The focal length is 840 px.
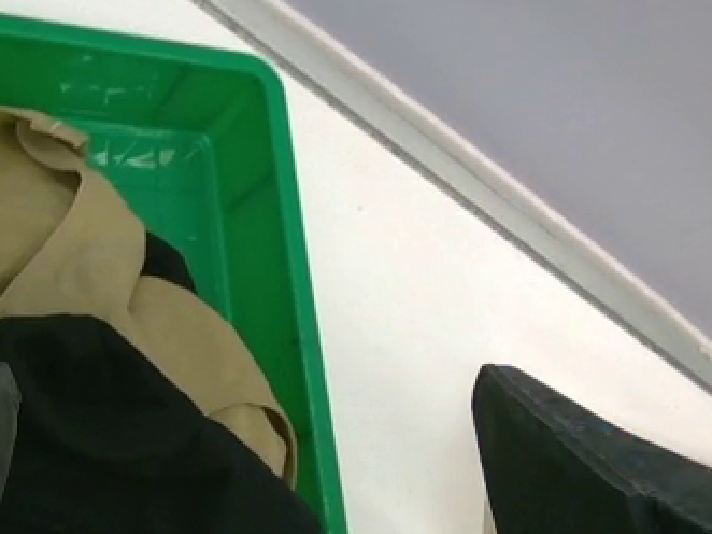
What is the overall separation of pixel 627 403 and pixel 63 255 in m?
0.402

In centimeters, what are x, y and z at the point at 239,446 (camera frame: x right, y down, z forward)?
(-3.7, 5.7, 26.4)

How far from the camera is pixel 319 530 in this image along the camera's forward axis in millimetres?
277

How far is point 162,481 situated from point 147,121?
227mm

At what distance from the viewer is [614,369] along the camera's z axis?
0.575 m

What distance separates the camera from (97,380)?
0.857 ft

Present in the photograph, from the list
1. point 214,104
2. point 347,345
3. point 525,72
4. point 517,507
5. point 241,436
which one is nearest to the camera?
point 517,507

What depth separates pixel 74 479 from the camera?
0.810ft

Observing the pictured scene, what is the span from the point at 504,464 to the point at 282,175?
10.87 inches

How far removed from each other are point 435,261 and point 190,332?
0.756 feet

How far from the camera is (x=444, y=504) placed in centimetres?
46.1

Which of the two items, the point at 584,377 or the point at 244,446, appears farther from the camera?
the point at 584,377

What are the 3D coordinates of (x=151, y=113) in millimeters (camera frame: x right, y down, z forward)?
(-104, -78, 420)

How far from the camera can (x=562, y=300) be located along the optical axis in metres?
0.568

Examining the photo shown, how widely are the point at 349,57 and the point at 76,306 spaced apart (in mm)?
301

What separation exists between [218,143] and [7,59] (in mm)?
118

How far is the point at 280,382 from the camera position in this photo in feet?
1.244

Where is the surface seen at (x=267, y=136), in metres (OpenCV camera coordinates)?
(-0.043, -0.062, 0.404)

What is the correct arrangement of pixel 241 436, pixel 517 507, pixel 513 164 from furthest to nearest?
pixel 513 164 → pixel 241 436 → pixel 517 507

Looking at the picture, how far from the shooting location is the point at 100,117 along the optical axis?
1.352 ft

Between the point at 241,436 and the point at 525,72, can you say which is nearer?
the point at 241,436

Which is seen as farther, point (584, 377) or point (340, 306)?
point (584, 377)

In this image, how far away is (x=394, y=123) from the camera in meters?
0.547
